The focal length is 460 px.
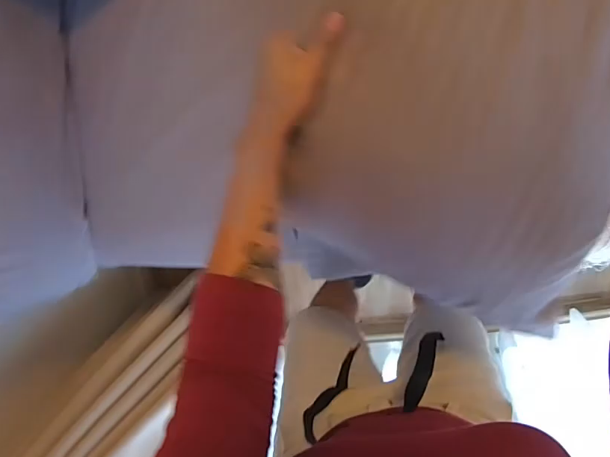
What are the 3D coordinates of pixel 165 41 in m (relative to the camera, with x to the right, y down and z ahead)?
(-0.214, -0.277, 0.628)

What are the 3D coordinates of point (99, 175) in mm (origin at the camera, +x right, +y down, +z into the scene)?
(-340, -86, 703)

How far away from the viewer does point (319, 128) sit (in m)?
0.383

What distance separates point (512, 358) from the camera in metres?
1.033

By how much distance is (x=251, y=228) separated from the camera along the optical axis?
36.8cm

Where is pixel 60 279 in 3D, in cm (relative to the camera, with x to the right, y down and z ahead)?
(-43.3, 8.9, 72.9)

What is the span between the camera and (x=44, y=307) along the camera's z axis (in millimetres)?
736

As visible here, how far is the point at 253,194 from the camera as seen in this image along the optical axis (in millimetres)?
372

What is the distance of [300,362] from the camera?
2.301 feet

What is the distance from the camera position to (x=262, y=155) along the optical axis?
0.374 meters

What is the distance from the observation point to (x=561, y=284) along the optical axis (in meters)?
0.416

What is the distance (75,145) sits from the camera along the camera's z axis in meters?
0.687
